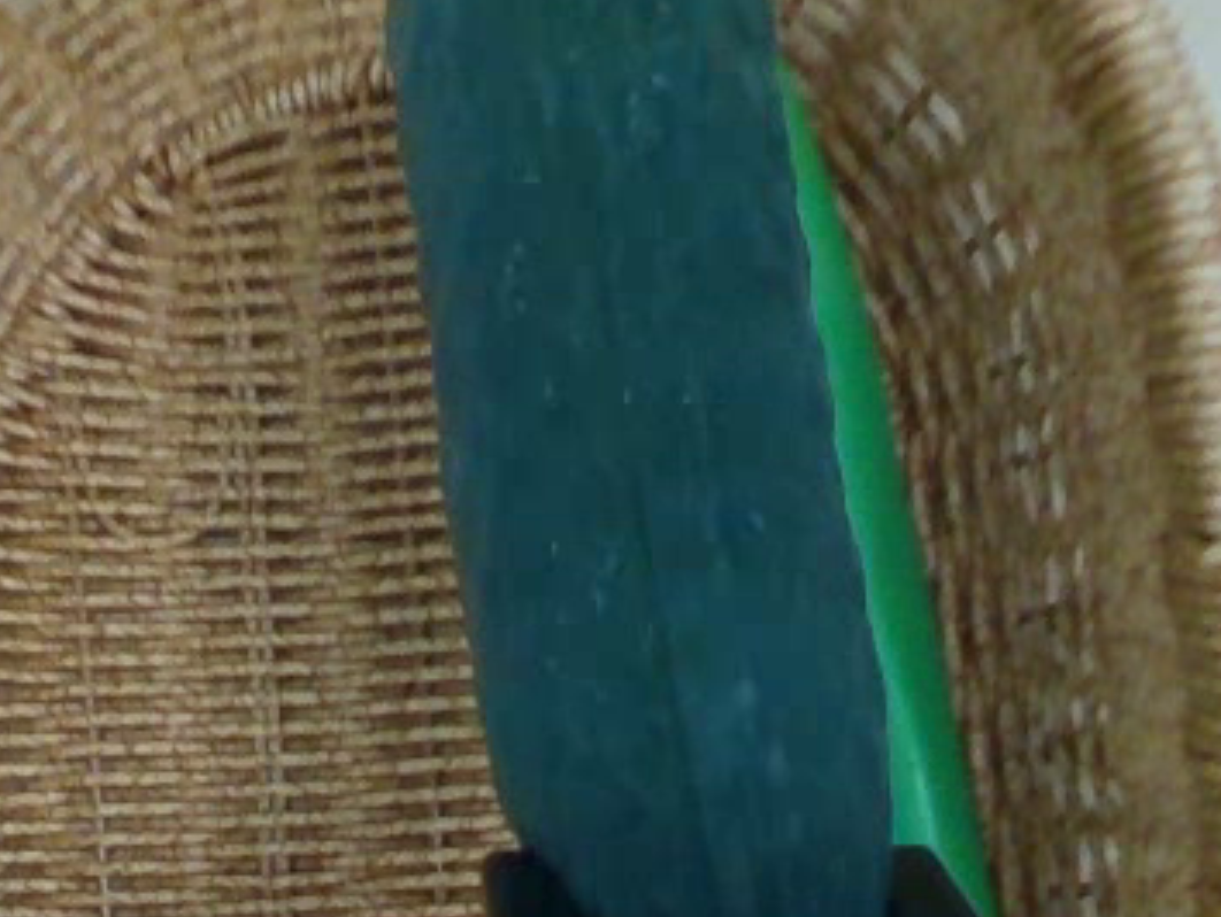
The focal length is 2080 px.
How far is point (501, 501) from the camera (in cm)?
18.5
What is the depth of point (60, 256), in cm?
35.5
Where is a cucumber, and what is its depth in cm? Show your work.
Pixel: (650, 529)
Edges: (467, 619), (858, 555)
Size in the image = √((858 − 467)² + (619 − 555)²) = 396 px
Real size ≈ 3.5 cm
Distance = focal length × real size ÷ size in the image = 2080 × 3.5 ÷ 396 = 18.4 cm
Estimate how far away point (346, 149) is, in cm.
34.5
